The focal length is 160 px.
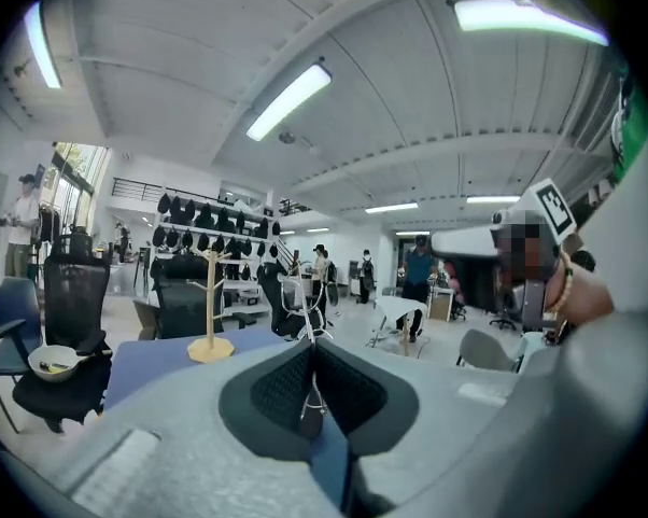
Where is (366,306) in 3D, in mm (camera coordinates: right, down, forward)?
(1232, 1366, 4538)

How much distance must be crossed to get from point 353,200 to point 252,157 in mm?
2784

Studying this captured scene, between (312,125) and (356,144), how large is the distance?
723 millimetres

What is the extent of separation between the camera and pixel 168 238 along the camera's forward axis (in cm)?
158.2

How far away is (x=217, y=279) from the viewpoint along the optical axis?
1.167 meters

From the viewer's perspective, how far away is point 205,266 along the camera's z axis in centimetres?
107.2

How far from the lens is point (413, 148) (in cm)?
191.4

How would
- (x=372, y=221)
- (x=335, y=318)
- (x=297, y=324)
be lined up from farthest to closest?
(x=372, y=221) > (x=335, y=318) > (x=297, y=324)

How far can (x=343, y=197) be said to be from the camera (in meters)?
4.153

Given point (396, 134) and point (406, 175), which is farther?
point (406, 175)

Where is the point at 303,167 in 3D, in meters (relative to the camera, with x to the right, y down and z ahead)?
(-0.388, -1.755, 2.858)

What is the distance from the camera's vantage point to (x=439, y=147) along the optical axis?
171.2cm

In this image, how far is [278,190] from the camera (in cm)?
342.8

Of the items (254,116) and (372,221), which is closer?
(254,116)

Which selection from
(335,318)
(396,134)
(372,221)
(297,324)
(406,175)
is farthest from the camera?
(372,221)

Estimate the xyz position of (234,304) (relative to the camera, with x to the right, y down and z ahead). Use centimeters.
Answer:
(-168.5, 85.7, 275.4)

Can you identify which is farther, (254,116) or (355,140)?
(355,140)

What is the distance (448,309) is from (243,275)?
4681 millimetres

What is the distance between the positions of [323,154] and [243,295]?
9.562ft

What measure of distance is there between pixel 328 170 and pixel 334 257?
11.280ft

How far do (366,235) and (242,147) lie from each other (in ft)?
14.349

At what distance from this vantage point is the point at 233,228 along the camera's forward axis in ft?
7.912

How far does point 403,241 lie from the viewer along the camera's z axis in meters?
5.724
